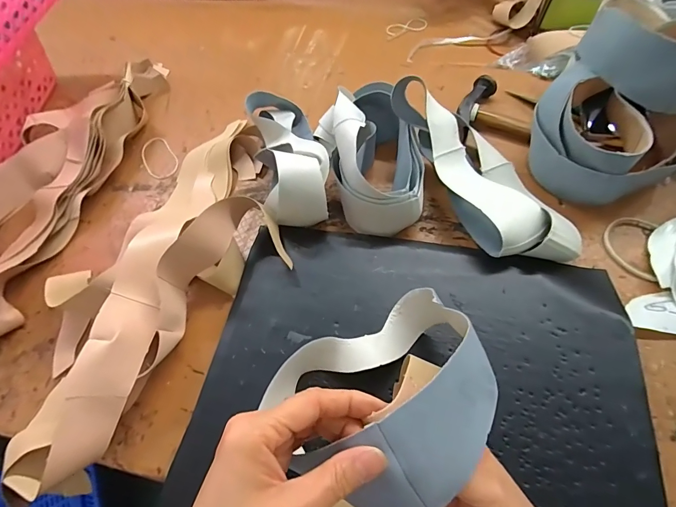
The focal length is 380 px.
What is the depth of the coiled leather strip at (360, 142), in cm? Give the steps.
Edge pixels: (339, 87), (394, 234)
Physical size ≈ 20.2 cm
Size in the image = √((394 - 339)² + (234 - 87)²) = 157 px
Distance = focal length · physical size / size in the image = 380 · 20.2 / 157 = 48.9 cm
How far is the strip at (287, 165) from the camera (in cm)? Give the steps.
Edge pixels: (275, 94), (302, 226)
Physical size ≈ 17.8 cm
Size in the image = √((302 - 275)² + (226 - 94)²) = 135 px
Distance = focal length · physical size / size in the image = 380 · 17.8 / 135 = 50.1 cm
